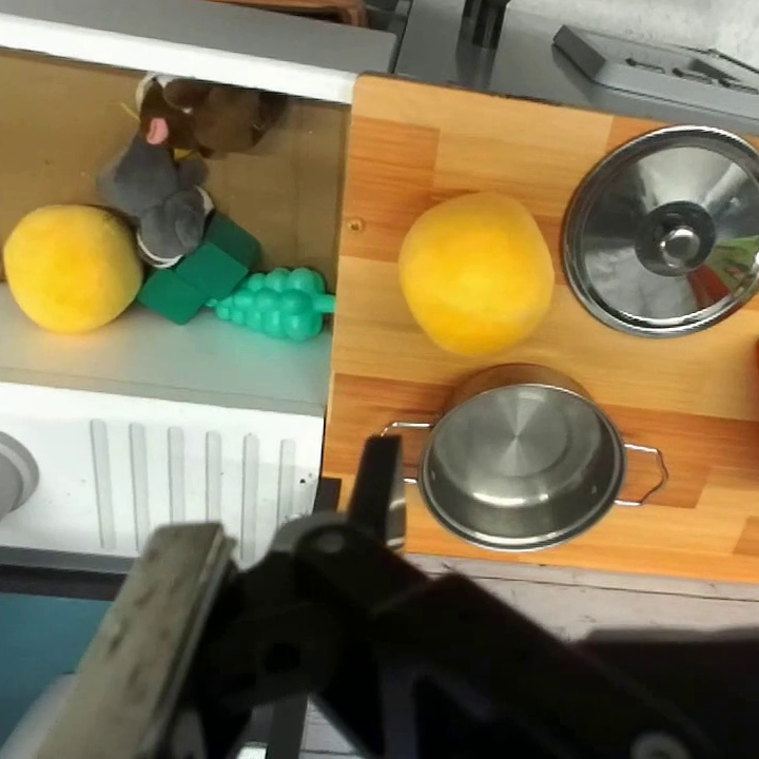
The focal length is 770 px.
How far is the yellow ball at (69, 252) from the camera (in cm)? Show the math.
Physical span ≈ 6.6 cm
Endpoints: (54, 205), (94, 330)
Apparent span = √((94 − 54)² + (330 − 205)²) = 131 px
Depth = focal length × physical span ÷ apparent span = 770 × 6.6 ÷ 131 = 38.8 cm
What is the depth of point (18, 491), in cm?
38.3
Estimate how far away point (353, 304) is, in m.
0.356
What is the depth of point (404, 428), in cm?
35.8
